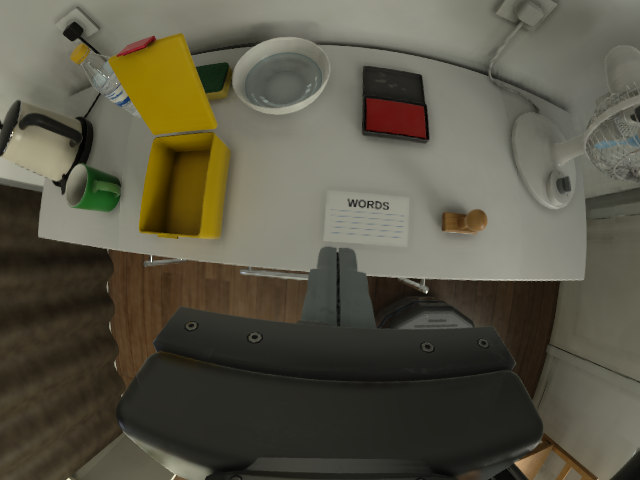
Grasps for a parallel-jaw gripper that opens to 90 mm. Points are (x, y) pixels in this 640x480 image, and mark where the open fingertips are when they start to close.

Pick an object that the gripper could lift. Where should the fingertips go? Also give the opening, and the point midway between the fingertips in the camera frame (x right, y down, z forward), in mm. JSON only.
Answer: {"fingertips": [[90, 213], [101, 166]], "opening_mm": 86, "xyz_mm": [-396, -89, 324]}

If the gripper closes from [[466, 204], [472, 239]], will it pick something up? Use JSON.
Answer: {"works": true}

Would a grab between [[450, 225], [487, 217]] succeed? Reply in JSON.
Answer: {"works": true}

